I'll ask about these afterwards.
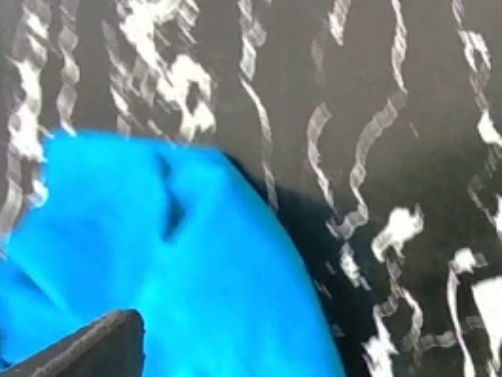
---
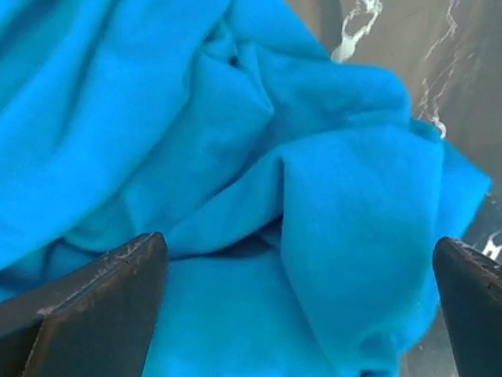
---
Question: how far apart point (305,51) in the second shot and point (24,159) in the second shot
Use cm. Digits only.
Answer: 10.2

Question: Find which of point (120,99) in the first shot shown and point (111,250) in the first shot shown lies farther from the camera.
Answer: point (120,99) in the first shot shown

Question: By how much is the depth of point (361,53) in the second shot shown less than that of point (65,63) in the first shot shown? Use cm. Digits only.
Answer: 22.8

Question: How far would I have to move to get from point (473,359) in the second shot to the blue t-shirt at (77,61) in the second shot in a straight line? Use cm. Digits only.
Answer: 14.0

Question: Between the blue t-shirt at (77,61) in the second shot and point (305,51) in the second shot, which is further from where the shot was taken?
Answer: point (305,51) in the second shot

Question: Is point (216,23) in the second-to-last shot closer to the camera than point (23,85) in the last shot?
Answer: no

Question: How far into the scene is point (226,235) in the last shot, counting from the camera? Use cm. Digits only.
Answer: 15.8

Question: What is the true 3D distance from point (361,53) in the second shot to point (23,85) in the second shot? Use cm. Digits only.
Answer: 12.8

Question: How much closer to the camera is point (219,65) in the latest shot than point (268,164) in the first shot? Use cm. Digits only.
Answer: 15.1

